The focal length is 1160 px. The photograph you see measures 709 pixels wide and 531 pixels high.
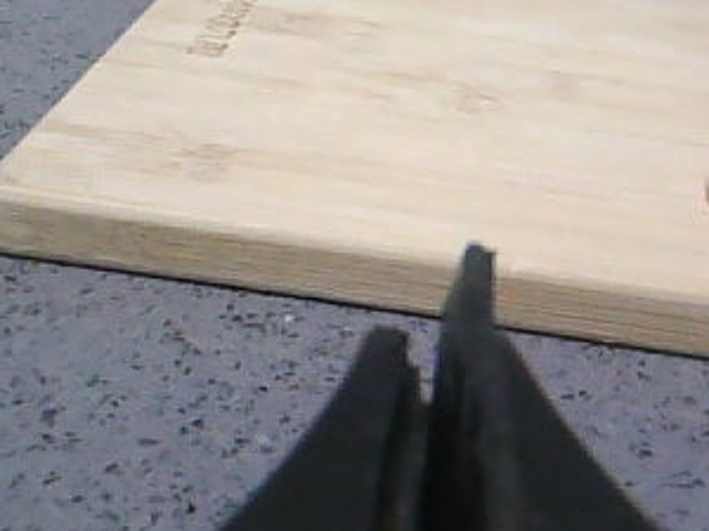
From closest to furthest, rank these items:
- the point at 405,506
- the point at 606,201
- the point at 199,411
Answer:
1. the point at 405,506
2. the point at 199,411
3. the point at 606,201

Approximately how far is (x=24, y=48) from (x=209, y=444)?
7.52 inches

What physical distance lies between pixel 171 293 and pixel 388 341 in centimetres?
15.1

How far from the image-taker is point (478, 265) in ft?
0.427

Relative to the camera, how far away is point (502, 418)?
0.095 m

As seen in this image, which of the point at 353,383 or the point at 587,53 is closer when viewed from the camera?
the point at 353,383

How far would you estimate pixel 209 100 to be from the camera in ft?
1.006

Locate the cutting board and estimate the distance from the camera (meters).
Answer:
[471,145], 0.296 meters

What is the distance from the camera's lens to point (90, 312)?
25.4 cm

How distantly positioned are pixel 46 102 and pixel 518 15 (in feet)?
0.502

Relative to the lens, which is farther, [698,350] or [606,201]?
[606,201]

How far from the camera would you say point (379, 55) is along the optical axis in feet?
1.120

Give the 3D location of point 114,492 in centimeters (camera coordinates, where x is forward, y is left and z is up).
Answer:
(21.1, 4.1, -3.9)

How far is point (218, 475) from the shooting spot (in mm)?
215

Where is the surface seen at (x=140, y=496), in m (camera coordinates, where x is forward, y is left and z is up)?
(0.211, 0.037, -0.040)

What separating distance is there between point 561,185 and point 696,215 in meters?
0.033

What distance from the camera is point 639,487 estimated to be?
21.9cm

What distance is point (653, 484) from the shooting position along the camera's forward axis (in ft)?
0.720
